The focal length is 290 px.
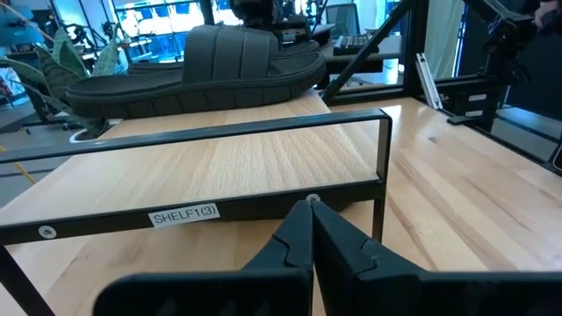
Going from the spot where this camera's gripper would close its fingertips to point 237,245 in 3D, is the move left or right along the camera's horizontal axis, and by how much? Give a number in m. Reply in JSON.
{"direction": "left", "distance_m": 0.063}

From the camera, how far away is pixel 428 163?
44.3 centimetres

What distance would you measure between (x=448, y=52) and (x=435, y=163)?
141.21 inches

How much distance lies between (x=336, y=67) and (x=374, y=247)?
1.022 m

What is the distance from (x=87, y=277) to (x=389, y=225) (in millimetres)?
339

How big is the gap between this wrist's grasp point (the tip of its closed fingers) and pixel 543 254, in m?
0.299

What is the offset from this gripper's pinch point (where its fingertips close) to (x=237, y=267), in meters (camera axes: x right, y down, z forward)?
(-0.058, 0.093, 0.189)

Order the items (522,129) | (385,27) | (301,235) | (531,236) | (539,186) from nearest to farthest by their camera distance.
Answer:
(301,235) < (531,236) < (539,186) < (385,27) < (522,129)

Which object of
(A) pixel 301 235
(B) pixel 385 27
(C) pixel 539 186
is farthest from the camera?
(B) pixel 385 27

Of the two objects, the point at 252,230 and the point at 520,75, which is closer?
the point at 252,230

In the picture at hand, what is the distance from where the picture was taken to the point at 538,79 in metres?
2.707

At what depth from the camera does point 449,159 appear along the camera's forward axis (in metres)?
0.447

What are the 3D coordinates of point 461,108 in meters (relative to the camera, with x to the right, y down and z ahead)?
(0.484, -0.143, 0.766)

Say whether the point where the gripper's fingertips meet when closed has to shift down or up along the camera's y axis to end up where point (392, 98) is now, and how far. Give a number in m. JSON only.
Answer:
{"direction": "up", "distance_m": 0.185}

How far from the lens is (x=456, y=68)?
3.357 metres

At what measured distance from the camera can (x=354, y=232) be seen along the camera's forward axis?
7.7cm

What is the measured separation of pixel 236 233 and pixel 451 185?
0.965ft

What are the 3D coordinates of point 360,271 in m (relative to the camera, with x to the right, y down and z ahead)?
(0.016, 0.023, 0.058)

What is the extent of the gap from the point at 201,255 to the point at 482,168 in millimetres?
407

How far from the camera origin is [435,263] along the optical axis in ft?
0.908

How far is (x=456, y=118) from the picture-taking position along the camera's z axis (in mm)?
580

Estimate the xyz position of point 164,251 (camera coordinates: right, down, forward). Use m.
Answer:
(-0.137, 0.105, 0.328)

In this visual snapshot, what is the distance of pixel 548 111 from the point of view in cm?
269.2

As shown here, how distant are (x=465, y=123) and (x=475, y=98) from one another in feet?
0.885

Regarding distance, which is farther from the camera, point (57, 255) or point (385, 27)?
point (385, 27)

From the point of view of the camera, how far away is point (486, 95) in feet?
2.474

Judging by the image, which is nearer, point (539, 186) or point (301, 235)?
point (301, 235)
